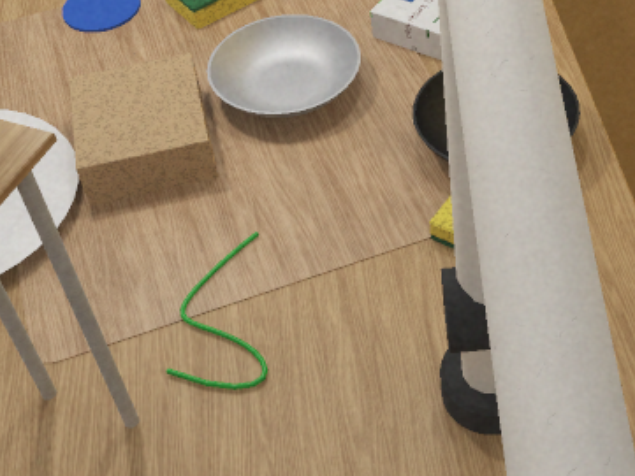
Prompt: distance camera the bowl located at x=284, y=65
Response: 1.193 m.

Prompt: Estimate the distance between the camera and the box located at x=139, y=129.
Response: 1.084 m.

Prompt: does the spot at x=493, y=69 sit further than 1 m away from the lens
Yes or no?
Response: No.

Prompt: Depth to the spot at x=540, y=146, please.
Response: 0.472 m.

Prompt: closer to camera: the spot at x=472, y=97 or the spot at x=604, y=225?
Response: The spot at x=472, y=97.

